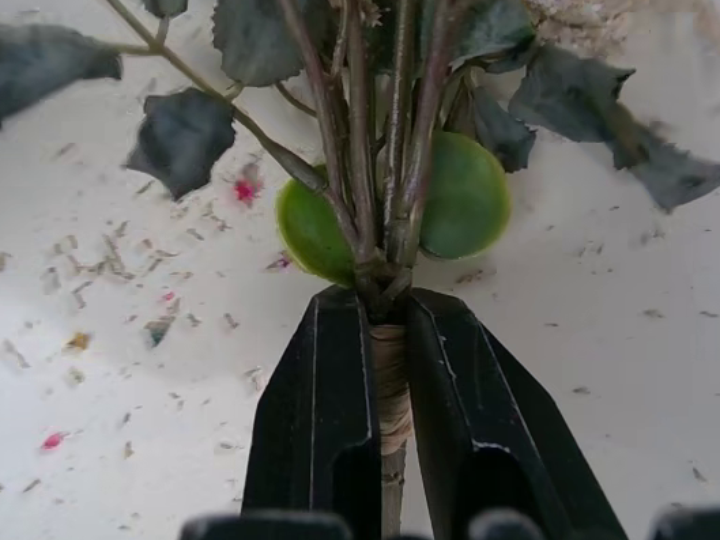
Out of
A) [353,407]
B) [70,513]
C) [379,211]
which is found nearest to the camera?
[353,407]

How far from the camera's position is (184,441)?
0.388 ft

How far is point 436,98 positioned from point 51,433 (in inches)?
4.17

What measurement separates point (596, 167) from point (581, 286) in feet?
0.086

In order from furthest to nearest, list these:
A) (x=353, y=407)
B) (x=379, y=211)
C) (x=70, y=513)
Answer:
1. (x=70, y=513)
2. (x=379, y=211)
3. (x=353, y=407)

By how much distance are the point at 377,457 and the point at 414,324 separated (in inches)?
1.21

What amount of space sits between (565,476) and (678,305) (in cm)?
7.8

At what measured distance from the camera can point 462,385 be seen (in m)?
0.070

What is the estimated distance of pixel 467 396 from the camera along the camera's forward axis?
0.068 m

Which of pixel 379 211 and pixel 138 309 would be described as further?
pixel 138 309

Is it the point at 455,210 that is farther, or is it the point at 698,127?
the point at 698,127

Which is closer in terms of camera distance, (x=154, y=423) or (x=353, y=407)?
(x=353, y=407)

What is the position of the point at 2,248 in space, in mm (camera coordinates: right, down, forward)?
(-78, -5, 113)

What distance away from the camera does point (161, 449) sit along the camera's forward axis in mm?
118

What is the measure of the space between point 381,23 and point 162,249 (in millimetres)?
66

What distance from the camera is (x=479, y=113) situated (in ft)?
0.327

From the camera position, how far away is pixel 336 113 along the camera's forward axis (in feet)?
0.301

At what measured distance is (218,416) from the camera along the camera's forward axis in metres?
0.119

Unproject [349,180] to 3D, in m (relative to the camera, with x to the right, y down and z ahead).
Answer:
(-0.002, -0.016, 0.094)

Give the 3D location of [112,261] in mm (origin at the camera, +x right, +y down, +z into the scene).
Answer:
(-54, -2, 116)

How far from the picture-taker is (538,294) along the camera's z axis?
4.70 inches

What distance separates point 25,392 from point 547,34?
0.136 metres

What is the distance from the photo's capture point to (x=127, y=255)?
116 mm
